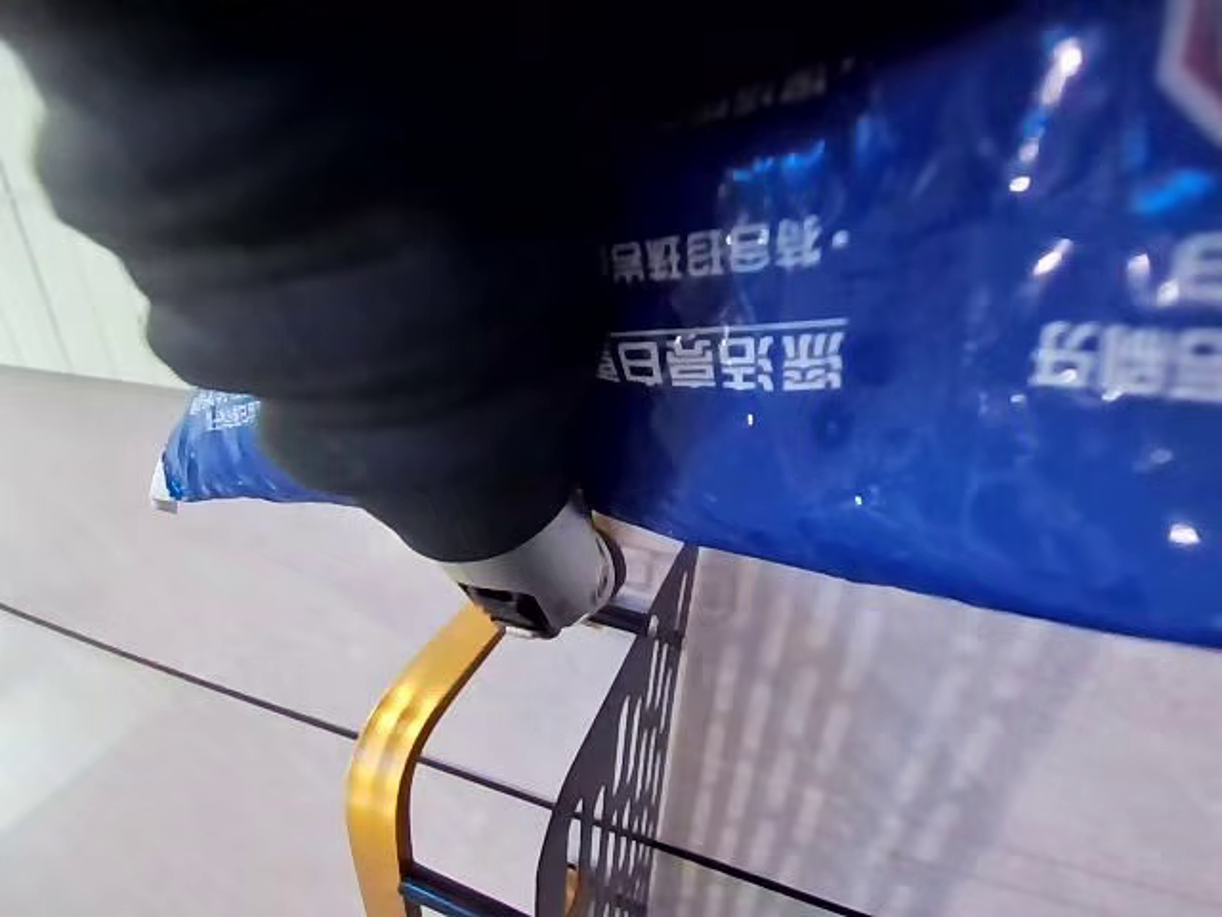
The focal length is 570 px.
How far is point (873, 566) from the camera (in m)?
0.065
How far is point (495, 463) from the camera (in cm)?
6.6
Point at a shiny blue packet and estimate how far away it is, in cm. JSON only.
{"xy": [917, 383], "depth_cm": 5.6}
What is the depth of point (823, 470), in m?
0.065
